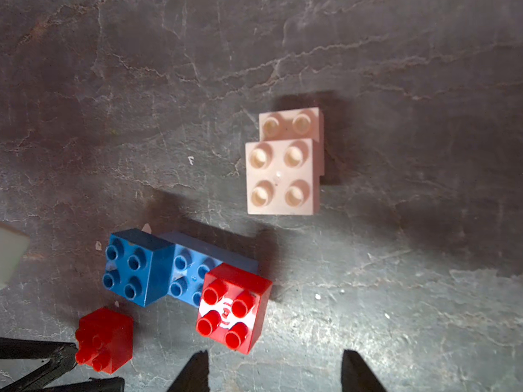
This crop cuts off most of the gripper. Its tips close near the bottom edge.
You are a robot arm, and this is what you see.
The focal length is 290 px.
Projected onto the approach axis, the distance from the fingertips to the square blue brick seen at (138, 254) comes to 6.9cm.
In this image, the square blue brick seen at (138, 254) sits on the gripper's left.
